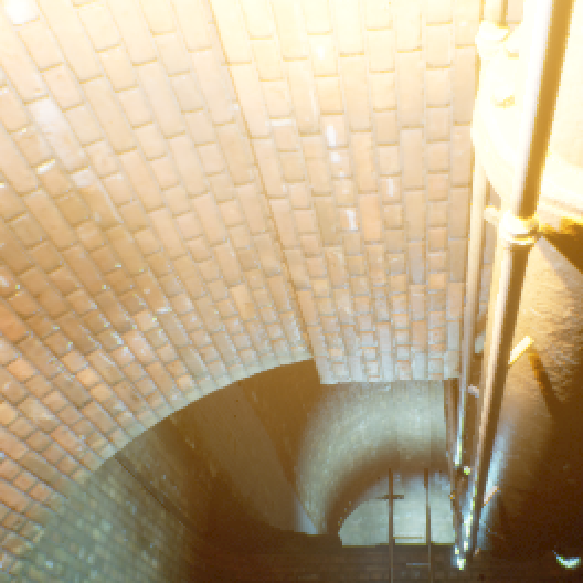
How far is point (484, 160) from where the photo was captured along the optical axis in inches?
50.6

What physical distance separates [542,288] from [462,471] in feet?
7.90

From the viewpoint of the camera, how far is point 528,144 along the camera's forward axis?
100cm

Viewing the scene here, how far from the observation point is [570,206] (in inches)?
44.8

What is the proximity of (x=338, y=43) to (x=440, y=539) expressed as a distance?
21.6 metres

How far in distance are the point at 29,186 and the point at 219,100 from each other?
74 centimetres

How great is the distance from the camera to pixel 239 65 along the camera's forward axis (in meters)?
2.41

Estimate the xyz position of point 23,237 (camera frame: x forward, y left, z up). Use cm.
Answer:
(280, 99, 18)

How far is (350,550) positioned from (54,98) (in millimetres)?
6635

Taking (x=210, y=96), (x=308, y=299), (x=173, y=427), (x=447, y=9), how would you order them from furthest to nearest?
(x=173, y=427) > (x=308, y=299) > (x=210, y=96) > (x=447, y=9)

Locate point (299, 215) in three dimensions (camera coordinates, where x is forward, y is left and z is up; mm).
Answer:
(2974, -47, 298)

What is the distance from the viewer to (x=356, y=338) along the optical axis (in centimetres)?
373

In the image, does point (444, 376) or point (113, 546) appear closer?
point (444, 376)

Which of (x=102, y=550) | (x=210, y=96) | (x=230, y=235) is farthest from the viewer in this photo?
(x=102, y=550)

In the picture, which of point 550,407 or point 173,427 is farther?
point 173,427

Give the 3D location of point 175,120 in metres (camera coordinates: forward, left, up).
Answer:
(2.69, 0.40, 0.60)

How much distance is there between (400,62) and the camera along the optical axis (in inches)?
92.4

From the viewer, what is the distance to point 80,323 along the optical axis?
3246 mm

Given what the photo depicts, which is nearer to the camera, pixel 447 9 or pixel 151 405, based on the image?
pixel 447 9

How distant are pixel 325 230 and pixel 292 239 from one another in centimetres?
16

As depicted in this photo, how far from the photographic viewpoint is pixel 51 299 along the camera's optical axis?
10.1 feet

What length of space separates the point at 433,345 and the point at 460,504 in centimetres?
85

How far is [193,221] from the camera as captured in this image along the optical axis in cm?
309
